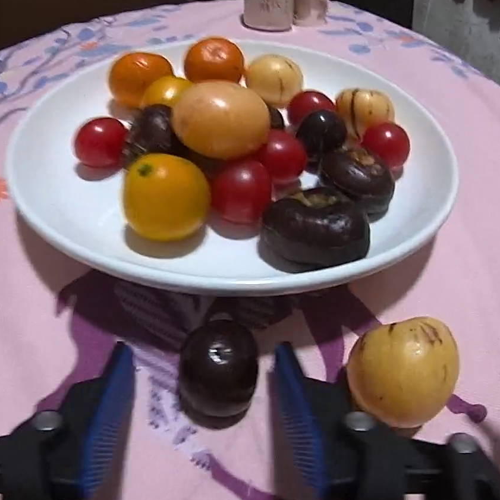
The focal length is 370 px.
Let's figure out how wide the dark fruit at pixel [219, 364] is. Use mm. Approx. 26 millimeters
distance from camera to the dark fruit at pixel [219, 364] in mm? Approx. 110 millimeters
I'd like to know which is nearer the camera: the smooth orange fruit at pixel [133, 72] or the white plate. The white plate
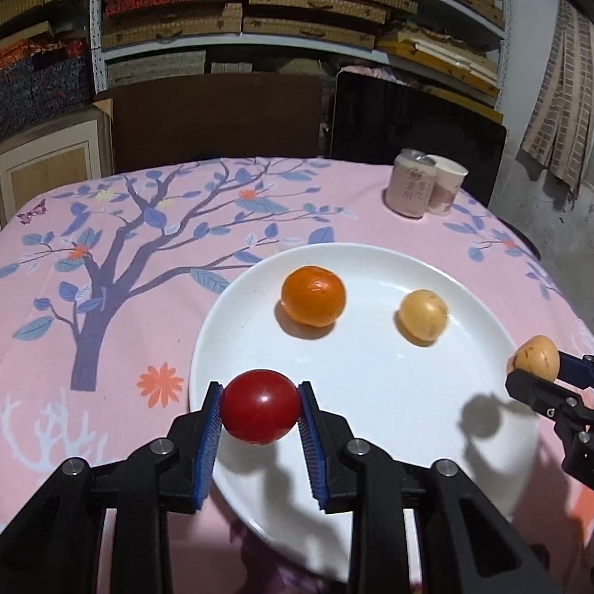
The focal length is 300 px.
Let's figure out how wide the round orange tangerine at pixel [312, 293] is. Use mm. Approx. 46 millimeters
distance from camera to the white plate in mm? Approx. 185 millimeters
